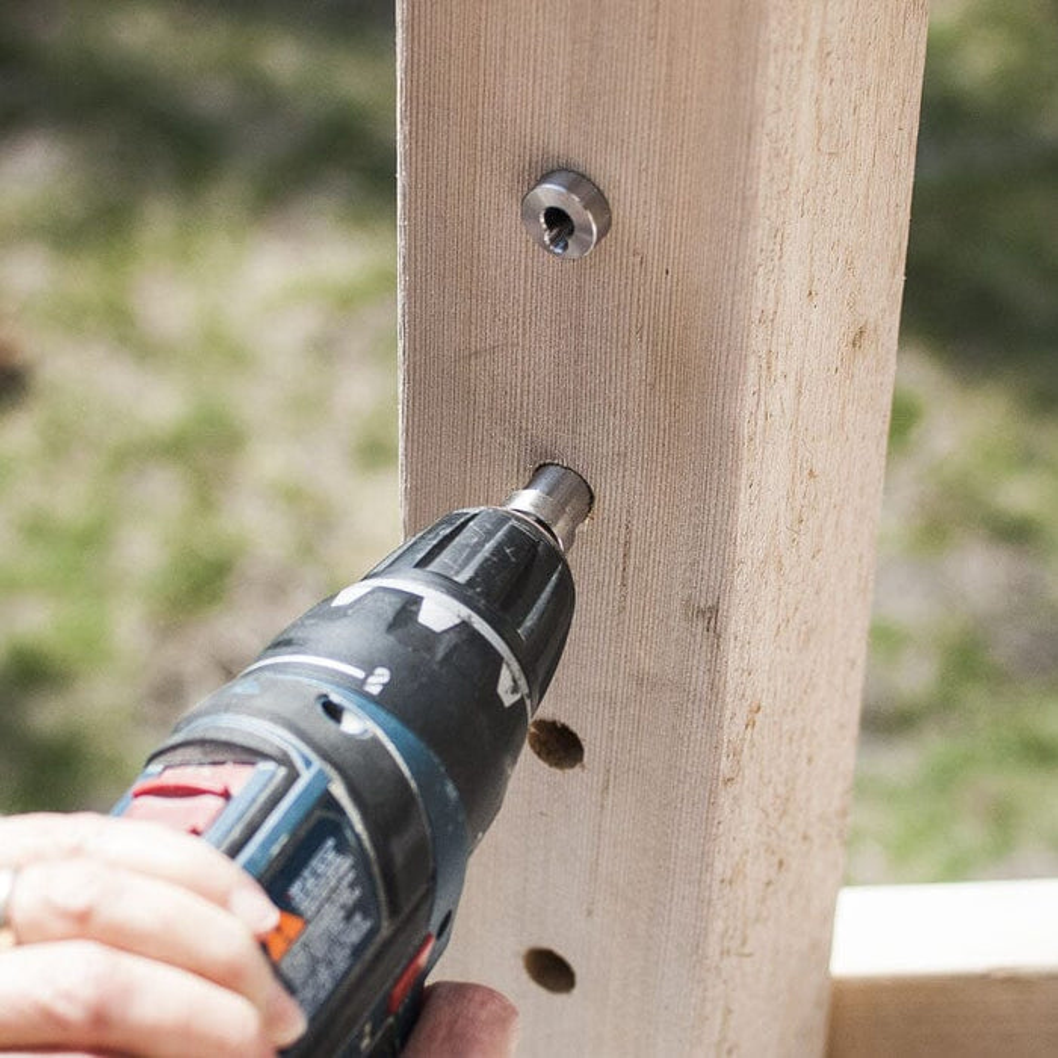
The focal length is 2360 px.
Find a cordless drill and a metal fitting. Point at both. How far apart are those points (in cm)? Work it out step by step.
Cordless drill: pixel (378, 754), depth ≈ 51.1 cm
Metal fitting: pixel (555, 502), depth ≈ 57.1 cm
Gap across the image ≈ 6.8 cm
Depth gap = 57.1 − 51.1 = 6.0 cm
Straight-line distance = √(gap across the image² + depth gap²) = √(6.8² + 6.0²) = 9.1 cm
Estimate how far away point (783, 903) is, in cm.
66.6
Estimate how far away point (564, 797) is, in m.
0.627
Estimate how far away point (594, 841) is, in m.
0.629
